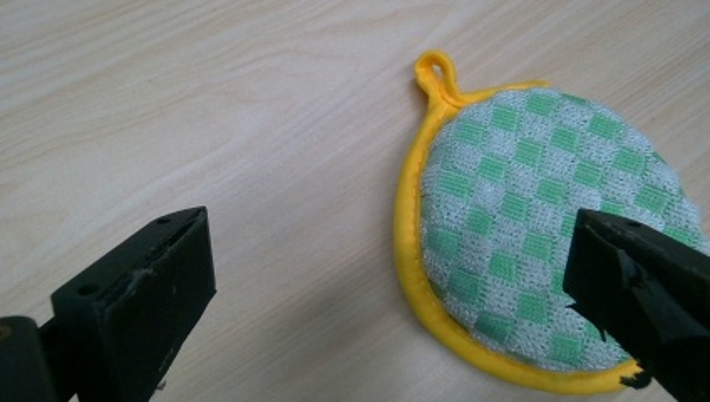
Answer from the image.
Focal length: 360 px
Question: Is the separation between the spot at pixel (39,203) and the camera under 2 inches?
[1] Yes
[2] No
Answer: 2

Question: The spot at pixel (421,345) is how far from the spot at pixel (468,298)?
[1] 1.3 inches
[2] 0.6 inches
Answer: 1

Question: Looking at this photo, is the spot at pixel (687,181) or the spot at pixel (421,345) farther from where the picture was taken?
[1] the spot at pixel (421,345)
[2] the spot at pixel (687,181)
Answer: 2

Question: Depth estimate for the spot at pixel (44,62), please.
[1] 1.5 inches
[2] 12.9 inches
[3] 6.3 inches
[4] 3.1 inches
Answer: 3

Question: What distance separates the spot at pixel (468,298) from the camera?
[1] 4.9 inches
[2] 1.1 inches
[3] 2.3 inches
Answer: 1

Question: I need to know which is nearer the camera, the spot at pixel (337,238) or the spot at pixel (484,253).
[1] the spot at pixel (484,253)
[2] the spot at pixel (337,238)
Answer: 1

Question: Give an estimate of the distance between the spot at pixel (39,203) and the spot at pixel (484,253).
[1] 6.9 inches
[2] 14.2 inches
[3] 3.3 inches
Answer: 1

